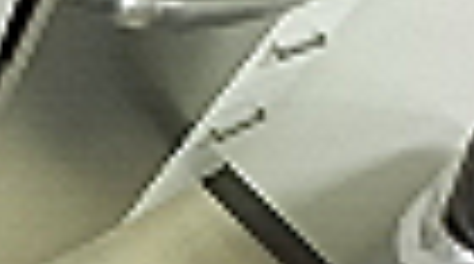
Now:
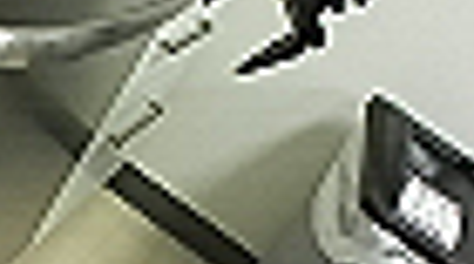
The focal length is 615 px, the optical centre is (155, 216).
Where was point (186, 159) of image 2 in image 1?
[283, 167]
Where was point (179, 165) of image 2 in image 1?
[275, 173]
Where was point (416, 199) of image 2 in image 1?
out of view
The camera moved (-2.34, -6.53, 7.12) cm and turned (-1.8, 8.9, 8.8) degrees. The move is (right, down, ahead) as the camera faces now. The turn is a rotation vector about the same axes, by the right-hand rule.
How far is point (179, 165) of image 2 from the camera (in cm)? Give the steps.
In image 1: (275, 173)
Lens distortion: small
Corrected for the turn = (275, 173) rotated by (1.8, -8.9, -8.8) degrees = (169, 144)
Disparity in y = 144 - 165 = -21 px
Pixels from centre = 144 - 216 = -72 px
Depth = (focal length · move down - pixels from centre · move ahead) / disparity = (615 · (-6.53) - (-72) · 7.12) / (-21) = (-4015.95 - (-512.64)) / (-21) = -3503.31 / (-21) = 166.8 cm
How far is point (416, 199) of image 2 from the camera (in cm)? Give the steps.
In image 1: out of view, so can't triangulate
Estimated depth ≈ 93.9 cm
